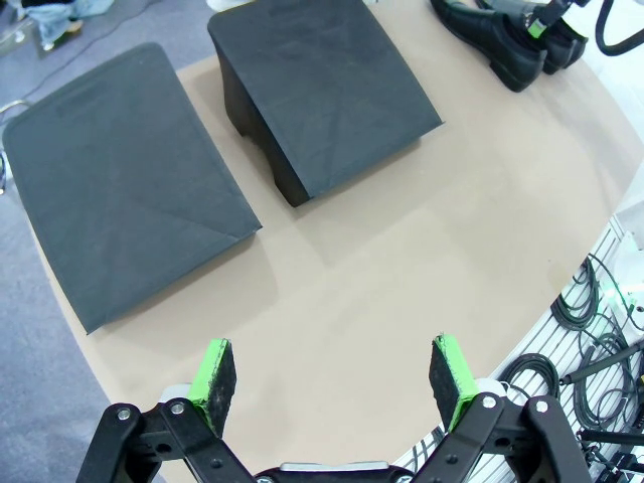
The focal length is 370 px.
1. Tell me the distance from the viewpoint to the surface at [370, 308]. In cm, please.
It's about 42.4 cm away.
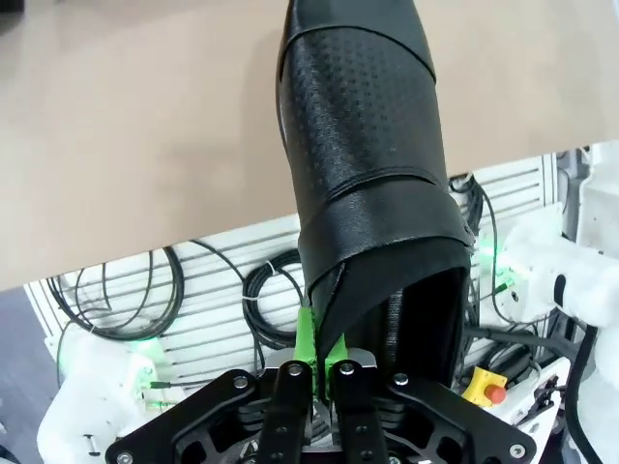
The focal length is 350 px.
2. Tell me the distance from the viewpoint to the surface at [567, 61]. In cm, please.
It's about 37.7 cm away.
